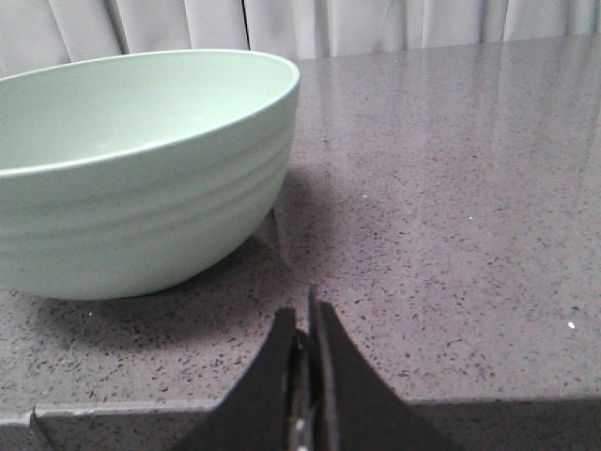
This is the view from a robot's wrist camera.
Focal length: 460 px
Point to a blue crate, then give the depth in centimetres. No blue crate visible
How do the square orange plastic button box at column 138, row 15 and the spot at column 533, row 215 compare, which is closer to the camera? Not in the image
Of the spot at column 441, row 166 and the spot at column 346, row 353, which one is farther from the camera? The spot at column 441, row 166
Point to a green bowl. column 142, row 179
